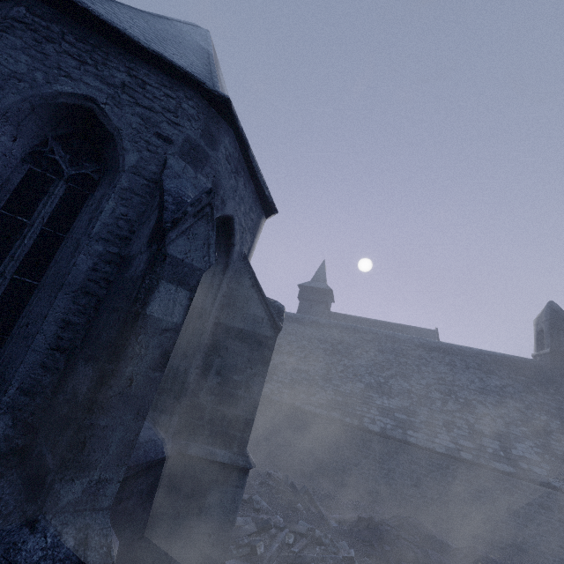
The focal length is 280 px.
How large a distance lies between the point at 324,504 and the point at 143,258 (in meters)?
11.5

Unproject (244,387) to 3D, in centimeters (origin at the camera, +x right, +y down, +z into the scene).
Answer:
(-73, 205, 550)

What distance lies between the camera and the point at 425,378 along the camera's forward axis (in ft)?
52.4

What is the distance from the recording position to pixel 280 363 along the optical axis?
16.9 meters

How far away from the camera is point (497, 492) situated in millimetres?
11133

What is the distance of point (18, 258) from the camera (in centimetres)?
329

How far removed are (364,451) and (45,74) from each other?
49.9ft

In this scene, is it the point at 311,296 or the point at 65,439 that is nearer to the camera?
the point at 65,439

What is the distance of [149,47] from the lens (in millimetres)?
3850

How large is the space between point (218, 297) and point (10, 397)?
3178mm

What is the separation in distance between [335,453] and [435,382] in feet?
23.4

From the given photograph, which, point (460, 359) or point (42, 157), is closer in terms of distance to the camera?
point (42, 157)

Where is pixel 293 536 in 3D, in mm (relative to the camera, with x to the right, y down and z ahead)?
(260, 6012, 6668)

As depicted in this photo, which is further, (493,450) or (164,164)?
(493,450)

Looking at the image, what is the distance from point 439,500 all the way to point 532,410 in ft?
23.3

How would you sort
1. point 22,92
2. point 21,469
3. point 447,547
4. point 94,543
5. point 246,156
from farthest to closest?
point 447,547, point 246,156, point 22,92, point 21,469, point 94,543

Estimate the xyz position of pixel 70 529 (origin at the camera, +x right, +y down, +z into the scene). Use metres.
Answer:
(-1.54, 1.80, 2.05)

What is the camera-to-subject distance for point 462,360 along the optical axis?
17.6 m

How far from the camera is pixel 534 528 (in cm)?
1052

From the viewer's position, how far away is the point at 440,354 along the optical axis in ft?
59.6

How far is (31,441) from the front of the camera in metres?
2.65

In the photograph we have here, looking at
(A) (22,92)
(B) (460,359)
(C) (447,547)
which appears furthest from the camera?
(B) (460,359)

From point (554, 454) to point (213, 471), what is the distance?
1501 cm
